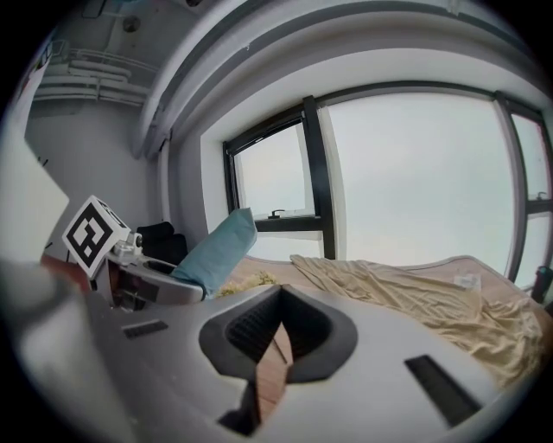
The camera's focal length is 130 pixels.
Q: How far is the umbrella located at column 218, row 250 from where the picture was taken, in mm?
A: approximately 162 millimeters
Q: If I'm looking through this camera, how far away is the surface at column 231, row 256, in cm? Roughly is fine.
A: approximately 17 centimeters
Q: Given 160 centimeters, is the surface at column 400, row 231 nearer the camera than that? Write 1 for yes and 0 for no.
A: 1
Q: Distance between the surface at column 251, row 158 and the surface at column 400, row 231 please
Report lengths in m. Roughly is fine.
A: approximately 1.31 meters
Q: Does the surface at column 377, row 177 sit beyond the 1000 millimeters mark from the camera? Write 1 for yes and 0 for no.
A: 0
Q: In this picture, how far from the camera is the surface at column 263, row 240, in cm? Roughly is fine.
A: approximately 118 centimeters
